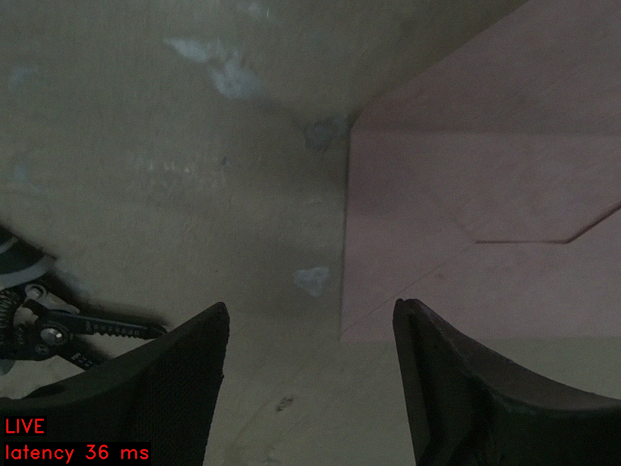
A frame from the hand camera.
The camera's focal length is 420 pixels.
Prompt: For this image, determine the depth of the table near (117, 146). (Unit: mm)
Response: 167 mm

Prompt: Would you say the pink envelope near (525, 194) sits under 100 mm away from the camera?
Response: No

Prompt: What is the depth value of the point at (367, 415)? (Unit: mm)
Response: 247 mm

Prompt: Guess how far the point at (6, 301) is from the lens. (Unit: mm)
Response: 193 mm

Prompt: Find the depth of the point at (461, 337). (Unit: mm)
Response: 104 mm

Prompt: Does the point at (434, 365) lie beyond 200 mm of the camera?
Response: No

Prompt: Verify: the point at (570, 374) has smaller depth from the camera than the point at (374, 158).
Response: No

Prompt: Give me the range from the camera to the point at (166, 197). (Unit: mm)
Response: 177 mm

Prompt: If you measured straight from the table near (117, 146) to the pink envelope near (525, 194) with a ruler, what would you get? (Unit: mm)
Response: 171 mm

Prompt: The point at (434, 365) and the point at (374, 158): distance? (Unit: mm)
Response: 92 mm

